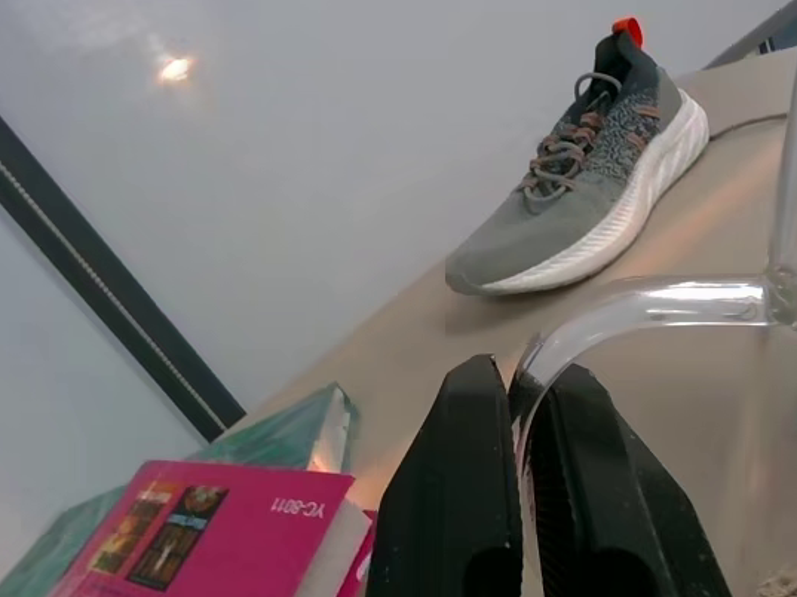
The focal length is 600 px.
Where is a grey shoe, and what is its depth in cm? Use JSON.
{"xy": [631, 134], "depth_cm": 42.0}
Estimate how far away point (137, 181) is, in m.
0.630
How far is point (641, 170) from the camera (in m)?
0.418
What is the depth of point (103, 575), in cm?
26.0
